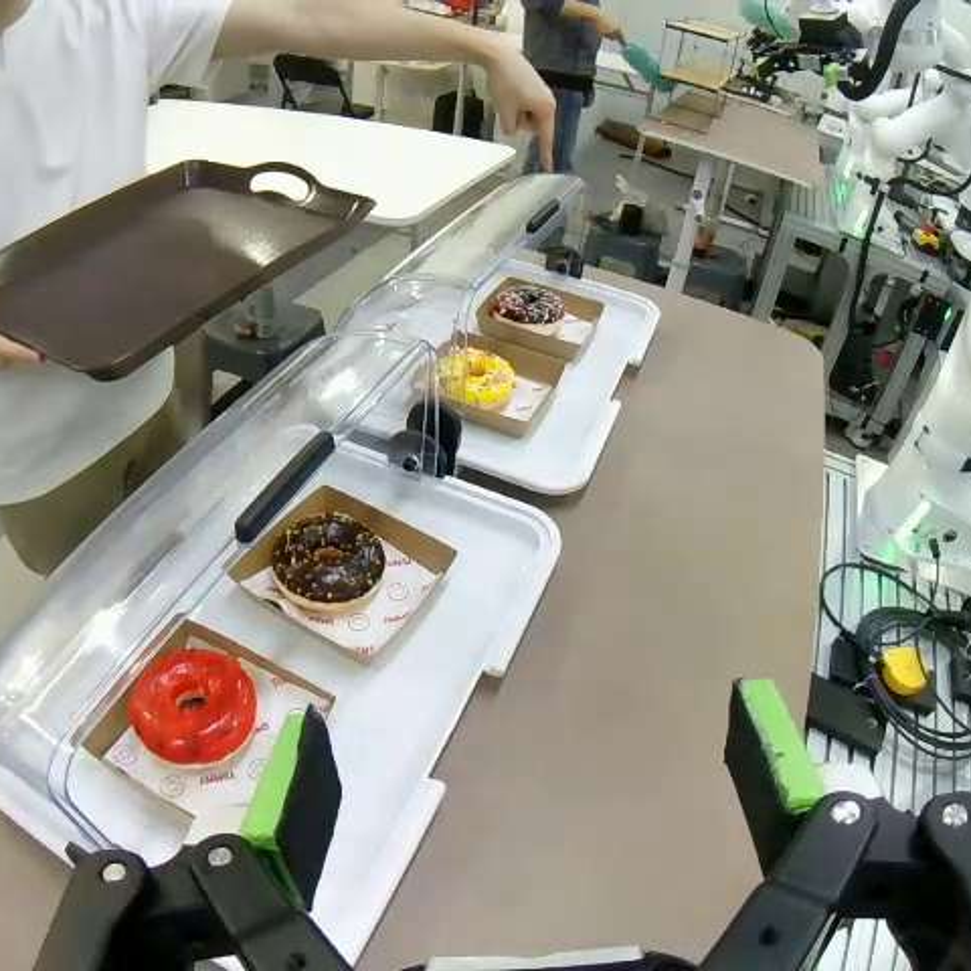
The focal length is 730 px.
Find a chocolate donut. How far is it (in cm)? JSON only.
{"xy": [330, 561], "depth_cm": 58.0}
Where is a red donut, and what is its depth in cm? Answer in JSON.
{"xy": [195, 696], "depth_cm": 47.3}
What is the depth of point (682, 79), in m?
2.01
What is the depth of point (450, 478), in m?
0.67
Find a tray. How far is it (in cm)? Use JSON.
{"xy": [393, 719], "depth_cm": 51.2}
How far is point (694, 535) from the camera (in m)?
0.69
